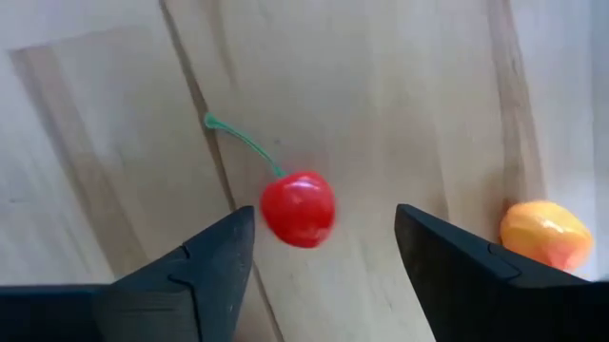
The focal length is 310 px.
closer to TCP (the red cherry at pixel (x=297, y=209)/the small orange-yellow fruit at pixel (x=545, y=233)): red cherry
